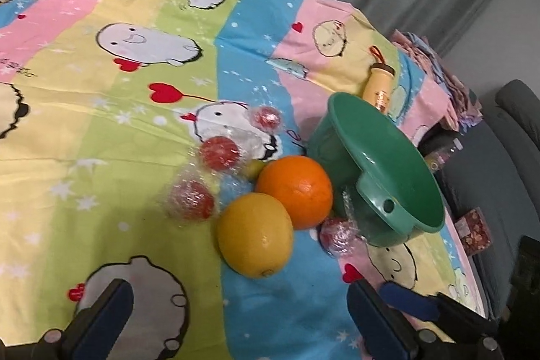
The plastic-wrapped red fruit at x=220, y=154: how wide? (in centimeters) Number only. 3
